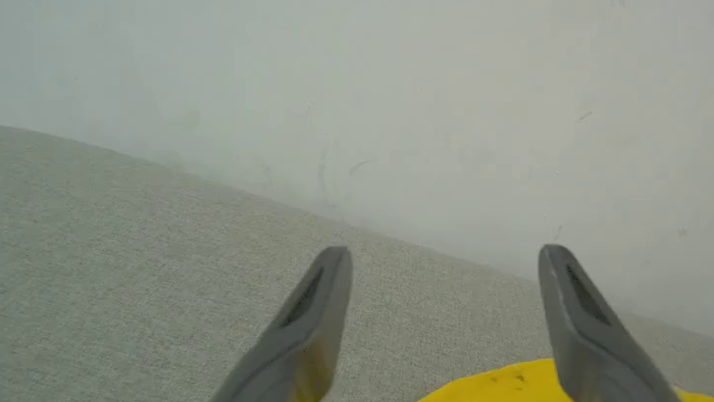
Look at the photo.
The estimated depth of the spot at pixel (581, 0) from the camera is 392mm.
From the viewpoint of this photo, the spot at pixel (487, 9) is 417mm away.
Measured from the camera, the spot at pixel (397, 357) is 256mm away.
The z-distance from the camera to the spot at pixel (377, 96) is 481mm.
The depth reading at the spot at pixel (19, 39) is 552mm.
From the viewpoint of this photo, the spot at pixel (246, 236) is 342mm away.
